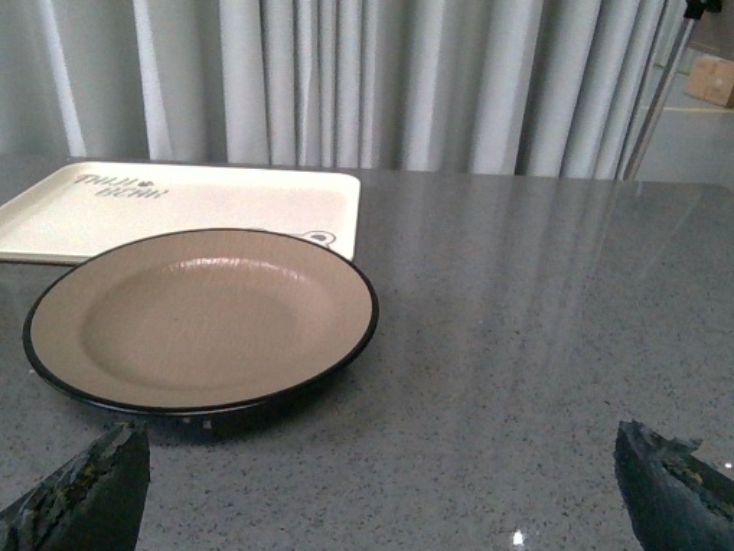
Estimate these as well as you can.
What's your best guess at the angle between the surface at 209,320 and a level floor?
2 degrees
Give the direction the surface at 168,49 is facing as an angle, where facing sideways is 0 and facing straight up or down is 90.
2 degrees
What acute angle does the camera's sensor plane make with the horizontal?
63 degrees
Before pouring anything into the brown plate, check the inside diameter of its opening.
20.5 cm
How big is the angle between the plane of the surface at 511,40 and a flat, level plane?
85 degrees
